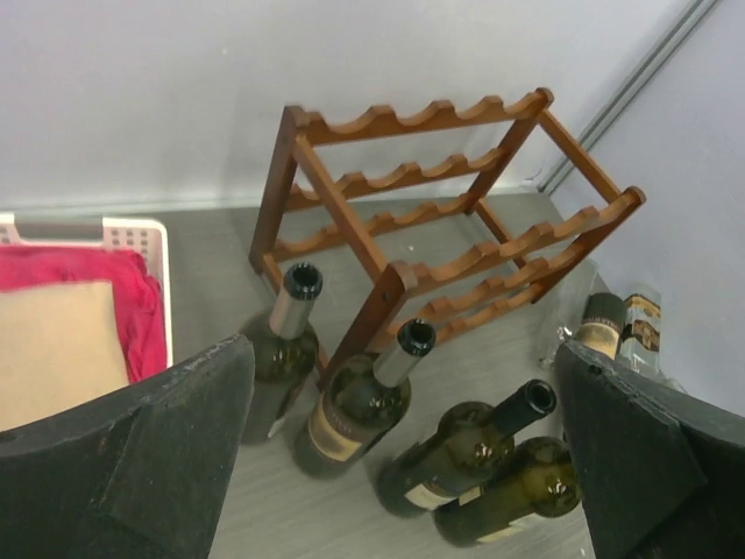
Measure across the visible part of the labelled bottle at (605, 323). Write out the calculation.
True size ≈ 6.4 cm
Opposite edges: (584, 316), (622, 330)
Apparent size = √((622 − 584)² + (330 − 316)²) = 40 px
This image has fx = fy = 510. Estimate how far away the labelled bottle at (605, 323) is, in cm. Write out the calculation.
Depth = focal length × true size / apparent size = 510 × 6.4 / 40 = 81.6 cm
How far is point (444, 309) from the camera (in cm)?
59.7
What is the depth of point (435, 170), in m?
0.76
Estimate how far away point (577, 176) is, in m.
1.05
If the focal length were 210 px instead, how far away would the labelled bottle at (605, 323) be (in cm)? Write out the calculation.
Depth = focal length × true size / apparent size = 210 × 6.4 / 40 = 33.6 cm
